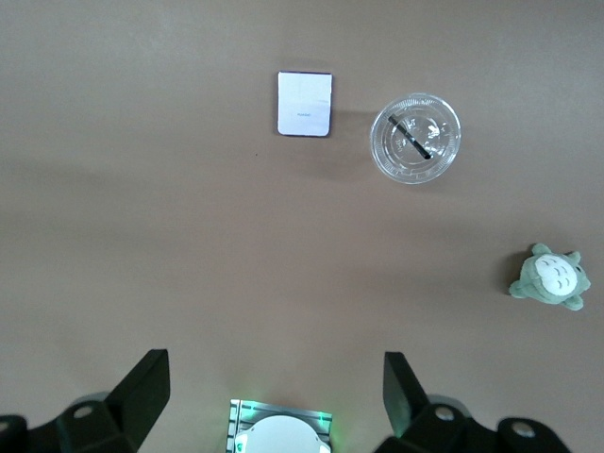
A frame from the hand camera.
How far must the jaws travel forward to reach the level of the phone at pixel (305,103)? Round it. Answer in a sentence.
For the fingertips to be even with the phone at pixel (305,103), the arm must advance 38 centimeters.
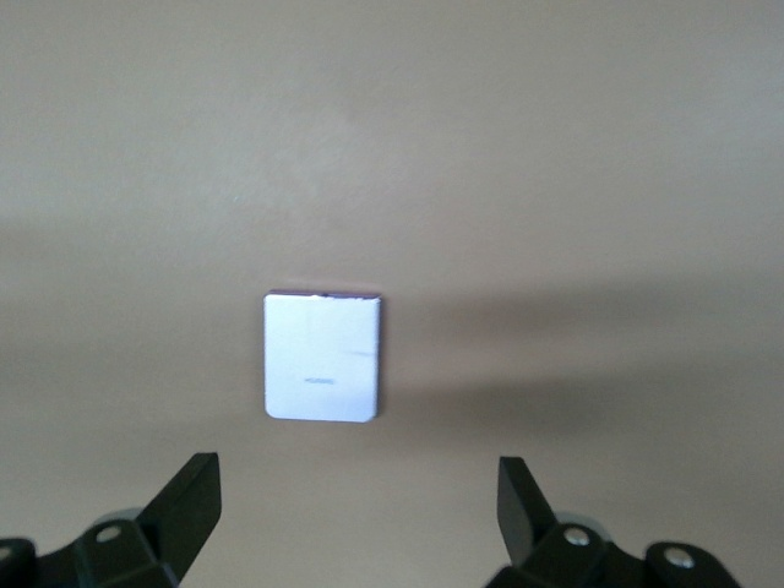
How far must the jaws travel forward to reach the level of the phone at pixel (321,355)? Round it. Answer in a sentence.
For the fingertips to be even with the phone at pixel (321,355), the arm must advance 16 centimeters.
